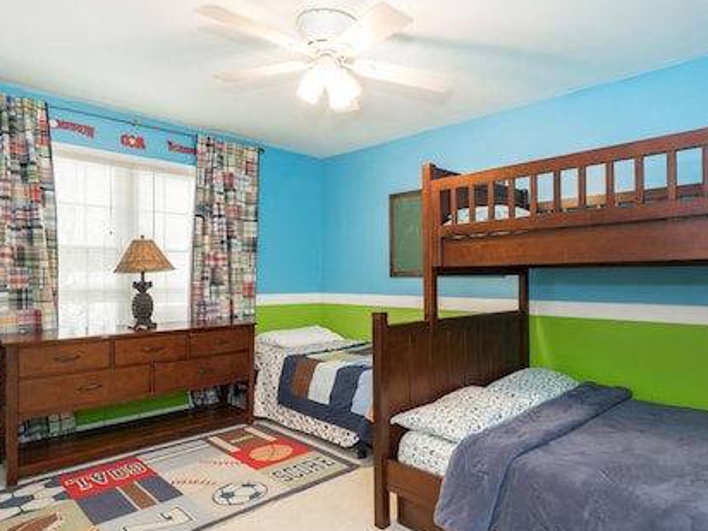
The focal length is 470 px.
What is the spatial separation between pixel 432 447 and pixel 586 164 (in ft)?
4.75

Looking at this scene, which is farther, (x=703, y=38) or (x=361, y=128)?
(x=361, y=128)

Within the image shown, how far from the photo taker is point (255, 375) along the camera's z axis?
3.97 metres

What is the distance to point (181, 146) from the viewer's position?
4.19m

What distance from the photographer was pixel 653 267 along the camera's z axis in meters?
2.66

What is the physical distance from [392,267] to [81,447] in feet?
8.51

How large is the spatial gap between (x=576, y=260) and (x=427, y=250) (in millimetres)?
824

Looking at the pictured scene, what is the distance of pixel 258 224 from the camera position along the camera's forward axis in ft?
14.9

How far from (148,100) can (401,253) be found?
2.24 meters

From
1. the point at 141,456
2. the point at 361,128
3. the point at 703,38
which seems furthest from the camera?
the point at 361,128

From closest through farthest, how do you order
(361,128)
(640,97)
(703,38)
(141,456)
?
(703,38) < (640,97) < (141,456) < (361,128)

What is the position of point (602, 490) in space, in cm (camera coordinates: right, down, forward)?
(87, 78, 154)

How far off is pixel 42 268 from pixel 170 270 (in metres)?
0.82

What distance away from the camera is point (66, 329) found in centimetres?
365

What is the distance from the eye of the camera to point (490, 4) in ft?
7.09

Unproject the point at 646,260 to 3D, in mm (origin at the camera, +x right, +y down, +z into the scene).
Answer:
(1141, -21, 1703)

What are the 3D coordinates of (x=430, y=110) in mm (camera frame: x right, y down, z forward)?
(596, -1168, 3547)

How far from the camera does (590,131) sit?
298 cm

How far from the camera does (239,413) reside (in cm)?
394

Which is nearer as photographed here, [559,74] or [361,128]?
[559,74]

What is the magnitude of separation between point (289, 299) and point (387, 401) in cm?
263

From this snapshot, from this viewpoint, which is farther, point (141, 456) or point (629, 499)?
point (141, 456)

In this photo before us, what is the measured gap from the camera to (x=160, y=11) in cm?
243
